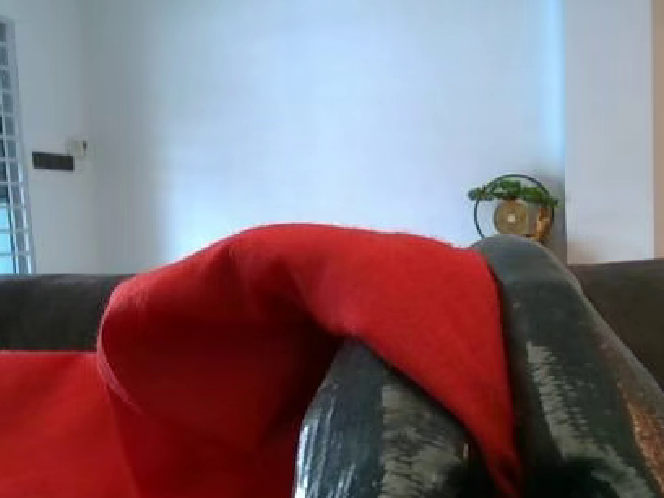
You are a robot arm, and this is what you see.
Comparing the surface at [54, 451] with the surface at [156, 325], the nearer to the camera is the surface at [156, 325].
The surface at [41, 287] and the surface at [330, 278] sit about 38.5 inches from each other.
Weighing the surface at [330, 278] against the surface at [7, 300] for camera distance, the nearer is the surface at [330, 278].
The real-world distance between the surface at [51, 302] and the surface at [7, 300] is approximately 3.1 inches.
